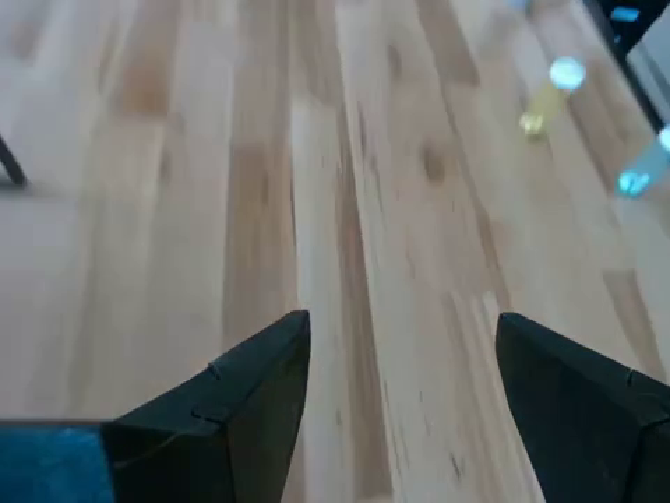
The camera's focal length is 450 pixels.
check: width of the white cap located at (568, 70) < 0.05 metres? Yep
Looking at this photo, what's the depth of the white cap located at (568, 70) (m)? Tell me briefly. Estimated at 0.357 metres.
